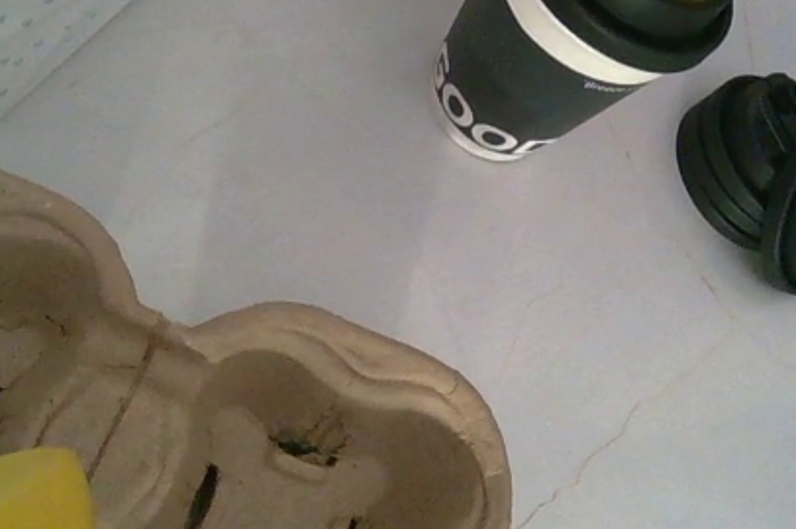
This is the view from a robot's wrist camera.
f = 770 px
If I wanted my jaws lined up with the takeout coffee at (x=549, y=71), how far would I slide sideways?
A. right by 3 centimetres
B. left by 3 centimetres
A
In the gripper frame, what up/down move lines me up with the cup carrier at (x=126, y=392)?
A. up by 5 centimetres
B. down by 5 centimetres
B
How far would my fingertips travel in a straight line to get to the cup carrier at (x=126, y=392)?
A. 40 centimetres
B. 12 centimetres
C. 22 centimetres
B
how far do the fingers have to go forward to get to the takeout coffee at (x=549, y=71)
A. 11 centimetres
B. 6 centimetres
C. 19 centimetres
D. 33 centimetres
C
